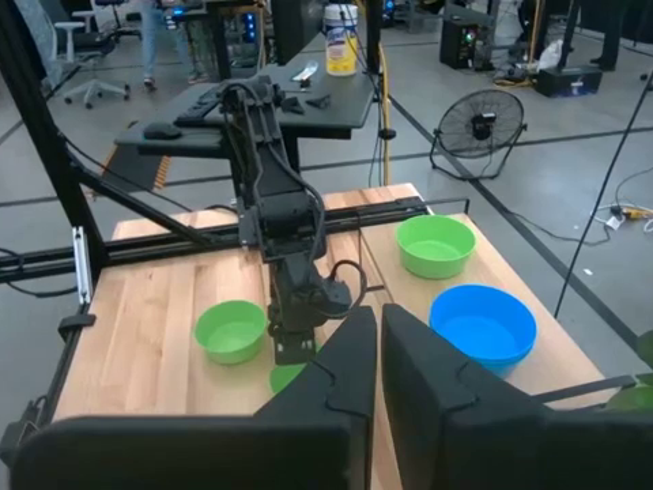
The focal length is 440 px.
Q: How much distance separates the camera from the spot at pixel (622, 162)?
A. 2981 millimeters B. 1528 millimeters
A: A. 2981 millimeters
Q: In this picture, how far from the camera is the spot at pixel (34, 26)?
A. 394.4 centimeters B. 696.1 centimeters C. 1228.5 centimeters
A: A. 394.4 centimeters
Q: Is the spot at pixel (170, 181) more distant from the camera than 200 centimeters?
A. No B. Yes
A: B. Yes
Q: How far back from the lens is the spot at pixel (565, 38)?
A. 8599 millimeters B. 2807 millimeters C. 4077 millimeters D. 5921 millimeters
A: C. 4077 millimeters
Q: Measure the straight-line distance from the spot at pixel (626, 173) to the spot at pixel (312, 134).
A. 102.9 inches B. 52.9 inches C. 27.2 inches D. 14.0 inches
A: A. 102.9 inches
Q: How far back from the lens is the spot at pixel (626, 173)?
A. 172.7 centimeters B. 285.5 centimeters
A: B. 285.5 centimeters
